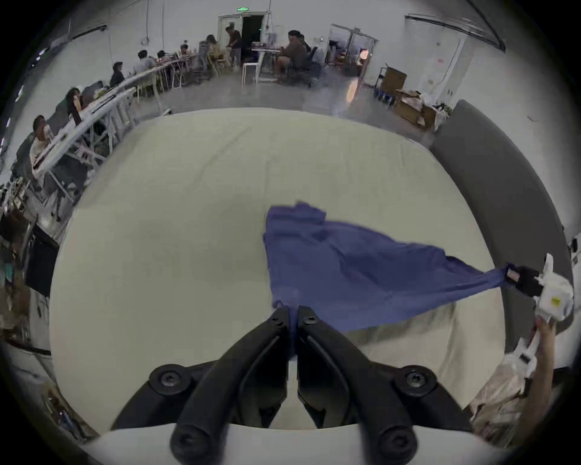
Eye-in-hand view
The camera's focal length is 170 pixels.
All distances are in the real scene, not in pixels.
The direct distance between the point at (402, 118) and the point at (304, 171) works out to 176.4 inches.
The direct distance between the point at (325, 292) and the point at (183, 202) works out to 15.8 inches.
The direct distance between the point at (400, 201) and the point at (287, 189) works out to 15.4 inches.
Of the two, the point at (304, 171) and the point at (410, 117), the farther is the point at (410, 117).
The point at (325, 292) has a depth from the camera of 10.2 inches.
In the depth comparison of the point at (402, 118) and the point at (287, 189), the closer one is the point at (287, 189).
